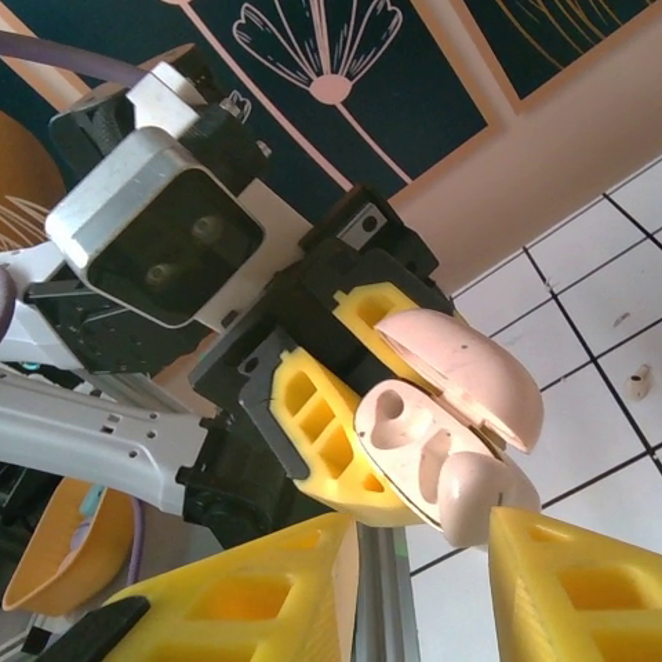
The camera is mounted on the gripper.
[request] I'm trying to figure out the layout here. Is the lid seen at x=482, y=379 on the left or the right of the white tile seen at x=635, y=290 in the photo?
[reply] Left.
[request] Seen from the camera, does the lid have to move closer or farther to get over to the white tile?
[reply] Farther.
